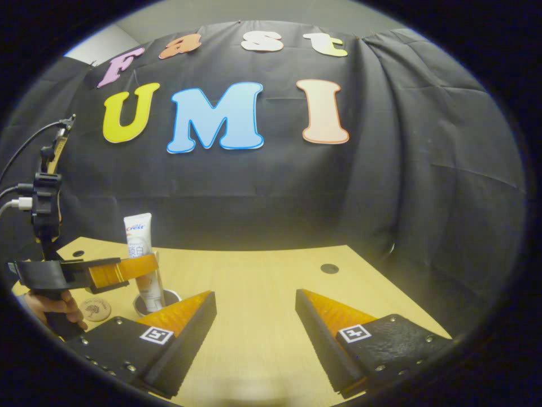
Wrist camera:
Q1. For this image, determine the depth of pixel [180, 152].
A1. approximately 56.9 centimeters

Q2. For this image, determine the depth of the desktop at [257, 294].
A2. approximately 35.5 centimeters

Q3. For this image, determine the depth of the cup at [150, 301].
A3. approximately 18.4 centimeters

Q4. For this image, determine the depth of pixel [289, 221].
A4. approximately 63.6 centimeters

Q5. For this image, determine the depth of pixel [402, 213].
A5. approximately 56.6 centimeters

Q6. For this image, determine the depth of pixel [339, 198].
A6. approximately 62.4 centimeters

